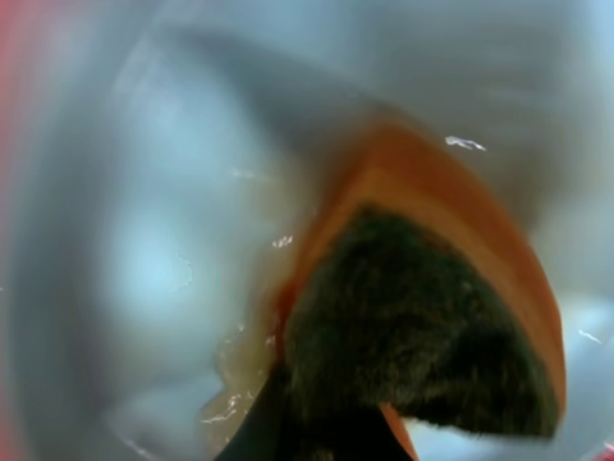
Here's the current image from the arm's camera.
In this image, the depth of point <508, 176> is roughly 10 centimetres.
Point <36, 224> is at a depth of 8 centimetres.
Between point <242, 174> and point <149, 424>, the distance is 7 centimetres.
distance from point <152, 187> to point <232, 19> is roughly 3 centimetres
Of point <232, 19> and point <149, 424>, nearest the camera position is point <232, 19>.
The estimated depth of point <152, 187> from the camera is 8 centimetres.
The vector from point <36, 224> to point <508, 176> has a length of 10 centimetres.
